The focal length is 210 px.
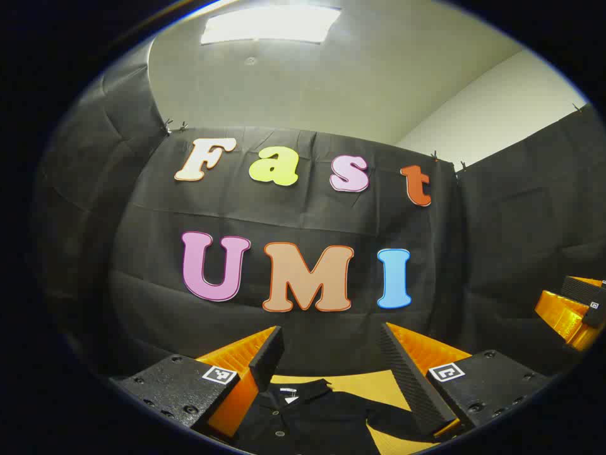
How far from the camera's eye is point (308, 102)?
1.621 metres

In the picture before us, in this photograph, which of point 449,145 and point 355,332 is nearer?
point 355,332

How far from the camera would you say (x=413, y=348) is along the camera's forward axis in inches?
3.66

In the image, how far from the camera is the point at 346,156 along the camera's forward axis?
35.21 inches

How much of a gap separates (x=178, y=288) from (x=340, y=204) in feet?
2.550

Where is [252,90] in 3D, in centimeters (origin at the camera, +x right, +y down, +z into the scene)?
(-55.5, -150.5, 147.2)

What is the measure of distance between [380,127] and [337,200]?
5.218 feet

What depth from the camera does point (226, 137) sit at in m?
0.914

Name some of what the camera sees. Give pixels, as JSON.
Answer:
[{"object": "black buttoned collared garment", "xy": [305, 417]}]

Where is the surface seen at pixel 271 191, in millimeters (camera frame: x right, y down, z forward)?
(-133, -168, 820)

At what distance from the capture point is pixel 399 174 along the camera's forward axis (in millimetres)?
868

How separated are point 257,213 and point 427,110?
193.1cm

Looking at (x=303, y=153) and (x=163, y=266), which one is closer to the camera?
(x=163, y=266)

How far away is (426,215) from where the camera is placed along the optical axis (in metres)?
0.792

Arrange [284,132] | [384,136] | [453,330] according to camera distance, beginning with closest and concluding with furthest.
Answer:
[453,330], [284,132], [384,136]

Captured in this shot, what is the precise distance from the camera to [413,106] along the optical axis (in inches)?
54.08

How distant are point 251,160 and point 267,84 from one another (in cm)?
129.3

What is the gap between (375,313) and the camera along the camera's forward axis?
0.674m
